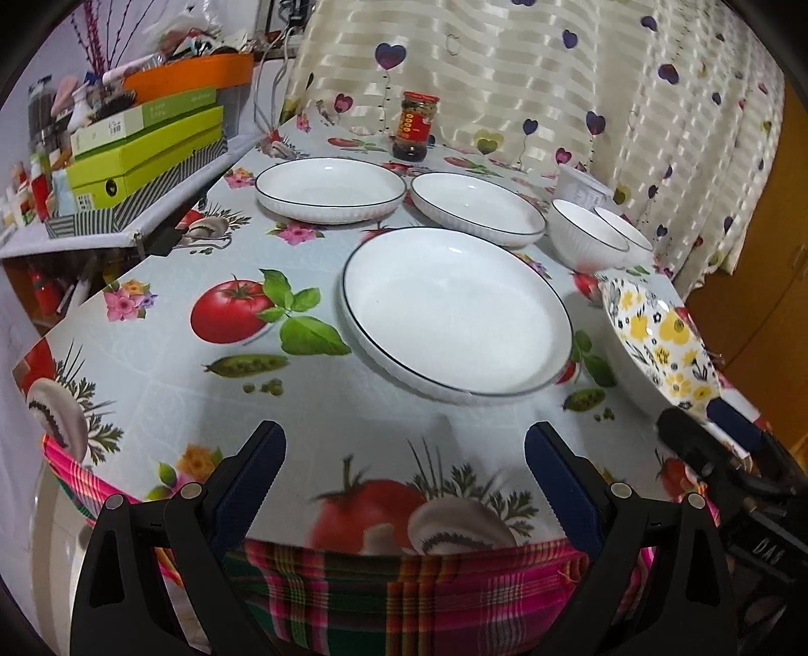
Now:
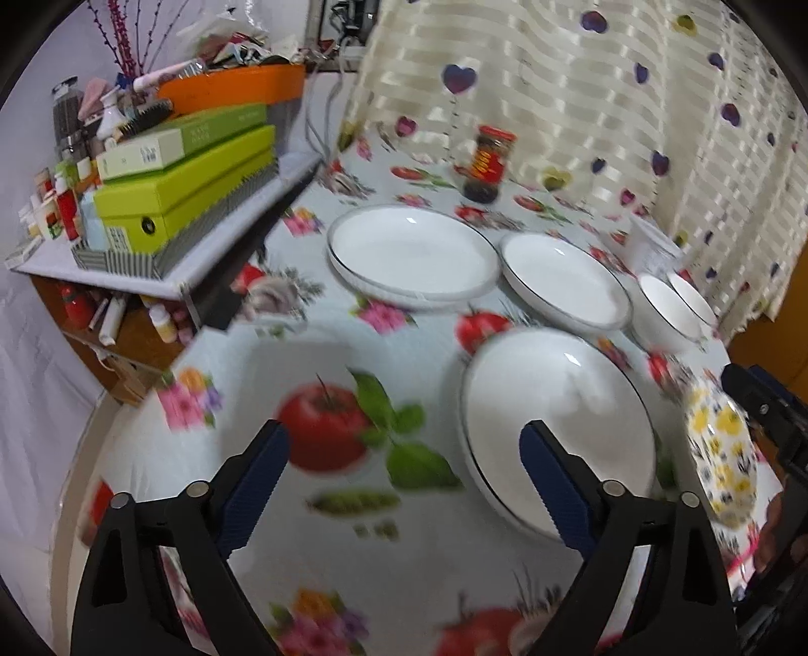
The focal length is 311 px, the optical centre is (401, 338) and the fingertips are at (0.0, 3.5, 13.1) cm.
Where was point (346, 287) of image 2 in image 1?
[268, 215]
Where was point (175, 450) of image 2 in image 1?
[109, 333]
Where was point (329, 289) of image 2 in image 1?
[254, 219]
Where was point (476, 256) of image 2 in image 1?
[387, 188]
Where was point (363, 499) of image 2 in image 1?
[254, 362]
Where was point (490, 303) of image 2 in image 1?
[398, 223]
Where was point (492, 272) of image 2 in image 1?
[397, 195]
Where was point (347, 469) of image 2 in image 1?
[246, 340]
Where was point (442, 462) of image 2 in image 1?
[332, 332]
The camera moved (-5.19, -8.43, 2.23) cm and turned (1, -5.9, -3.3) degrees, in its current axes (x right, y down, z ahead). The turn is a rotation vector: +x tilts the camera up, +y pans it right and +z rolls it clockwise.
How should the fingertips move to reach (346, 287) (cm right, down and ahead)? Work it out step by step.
Match in image 1: (268, 215)
Lens distortion: too large to triangulate
Depth ≈ 28.9 cm
Right of the camera ≈ -5.3 cm
Down from the camera ≈ -4.9 cm
Offset = (right, down, depth) − fingertips = (-5.3, -4.9, 28.9) − (0.0, 3.5, 13.1) = (-5.3, -8.4, 15.8) cm
Is that point where the fingertips would close? no
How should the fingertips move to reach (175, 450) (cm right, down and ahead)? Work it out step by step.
Match in image 1: (109, 333)
Lens distortion: too large to triangulate
Depth ≈ 15.1 cm
Right of the camera ≈ -14.5 cm
Down from the camera ≈ 7.2 cm
Offset = (right, down, depth) − fingertips = (-14.5, 7.2, 15.1) − (0.0, 3.5, 13.1) = (-14.5, 3.7, 2.0) cm
Is that point where the fingertips would close? no
